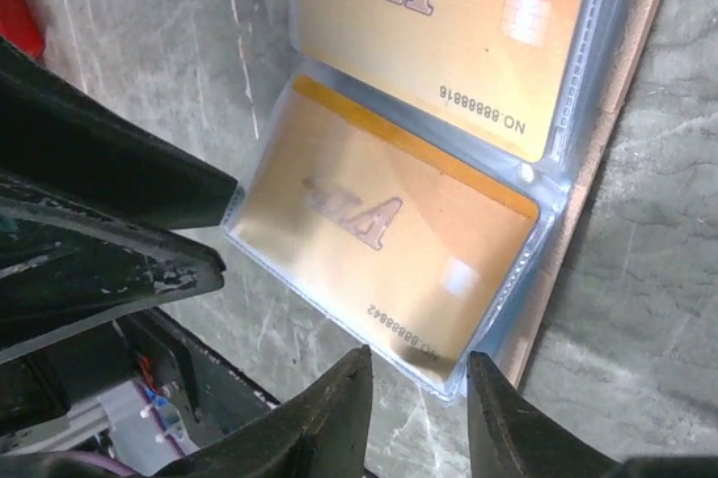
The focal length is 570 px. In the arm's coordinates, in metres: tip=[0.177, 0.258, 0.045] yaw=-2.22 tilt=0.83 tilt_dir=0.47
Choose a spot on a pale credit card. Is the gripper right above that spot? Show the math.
Pale credit card: pixel (453, 41)
Where the gripper would land: (424, 354)
Gap right in the image ≈ -0.004 m
Gap up in the image ≈ 0.075 m
Image right, in the arm's axes = (cos(yaw), sin(yaw)) = (cos(-2.22), sin(-2.22)) = (-0.605, -0.797)
Image up, in the arm's axes = (-sin(yaw), cos(yaw)) = (0.797, -0.605)
Move = gap right × image right + gap up × image up = -0.004 × (-0.605, -0.797) + 0.075 × (0.797, -0.605) = (0.062, -0.042) m
Target = tip + move = (0.177, 0.258) + (0.062, -0.042) = (0.239, 0.216) m
Length of the move = √(0.062² + (-0.042)²) = 0.075 m
Lined up (within 0.02 m)? 0.075 ≥ 0.02, so no
